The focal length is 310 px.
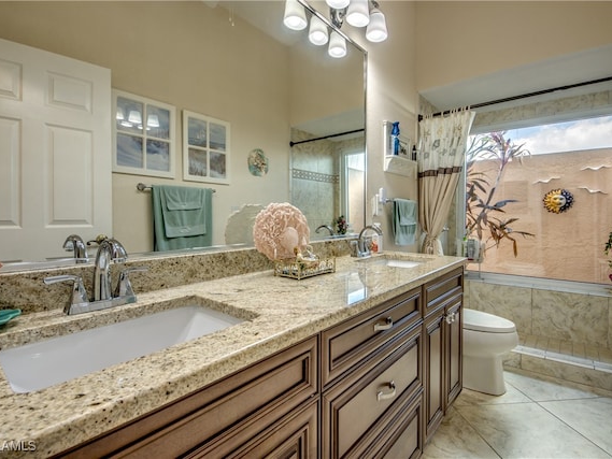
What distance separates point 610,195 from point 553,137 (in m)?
0.66

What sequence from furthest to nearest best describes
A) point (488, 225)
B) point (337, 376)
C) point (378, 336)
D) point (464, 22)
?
1. point (488, 225)
2. point (464, 22)
3. point (378, 336)
4. point (337, 376)

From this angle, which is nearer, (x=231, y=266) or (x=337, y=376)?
(x=337, y=376)

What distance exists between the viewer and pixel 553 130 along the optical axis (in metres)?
2.78

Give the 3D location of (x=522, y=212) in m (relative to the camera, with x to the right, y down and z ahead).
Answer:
(2.04, -0.16, 2.92)

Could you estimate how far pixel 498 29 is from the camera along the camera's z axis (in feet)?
7.51

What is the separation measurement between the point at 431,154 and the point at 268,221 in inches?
74.4

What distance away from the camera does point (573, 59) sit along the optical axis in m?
2.10

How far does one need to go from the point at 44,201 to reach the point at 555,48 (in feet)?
9.50

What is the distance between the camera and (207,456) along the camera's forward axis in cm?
50

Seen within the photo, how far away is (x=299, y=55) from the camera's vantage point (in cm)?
157

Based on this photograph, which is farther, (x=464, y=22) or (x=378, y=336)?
(x=464, y=22)

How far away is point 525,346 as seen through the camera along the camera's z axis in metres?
2.41

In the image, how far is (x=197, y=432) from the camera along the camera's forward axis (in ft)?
1.60

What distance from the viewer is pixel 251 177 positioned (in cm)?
132

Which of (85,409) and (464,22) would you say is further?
(464,22)

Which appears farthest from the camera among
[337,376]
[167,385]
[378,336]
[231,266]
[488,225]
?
[488,225]

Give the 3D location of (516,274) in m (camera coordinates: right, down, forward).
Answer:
(2.01, 0.43, 2.95)

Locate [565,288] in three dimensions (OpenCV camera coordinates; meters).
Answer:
(2.23, 0.51, 2.66)

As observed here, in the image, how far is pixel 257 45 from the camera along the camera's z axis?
136 centimetres

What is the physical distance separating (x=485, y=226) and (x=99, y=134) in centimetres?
327

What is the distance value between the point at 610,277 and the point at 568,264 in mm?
313

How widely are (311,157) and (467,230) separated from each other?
2301 millimetres
